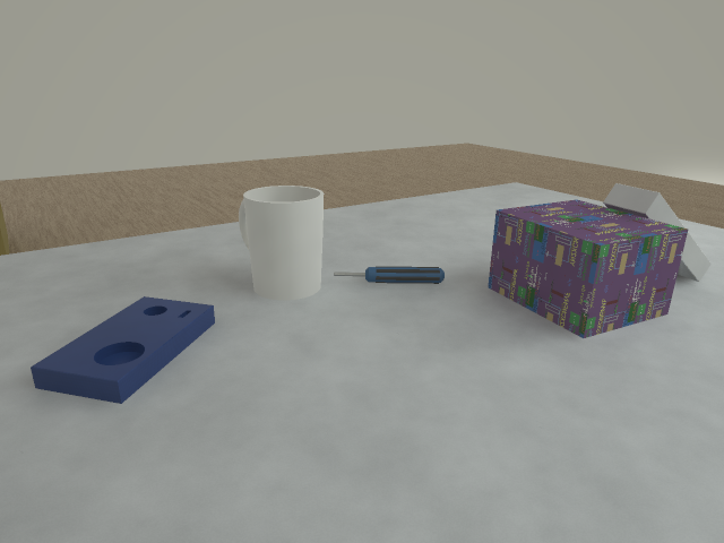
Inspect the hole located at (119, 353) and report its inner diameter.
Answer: 3 centimeters
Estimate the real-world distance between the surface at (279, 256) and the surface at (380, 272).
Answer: 10 centimeters
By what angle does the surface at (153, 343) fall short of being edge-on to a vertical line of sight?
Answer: 89 deg
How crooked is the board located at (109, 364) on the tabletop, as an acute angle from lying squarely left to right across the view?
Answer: 76 deg
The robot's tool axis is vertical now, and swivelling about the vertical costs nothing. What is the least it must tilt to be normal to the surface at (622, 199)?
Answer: 53 deg
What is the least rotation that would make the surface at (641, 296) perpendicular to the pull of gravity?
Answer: 90 deg
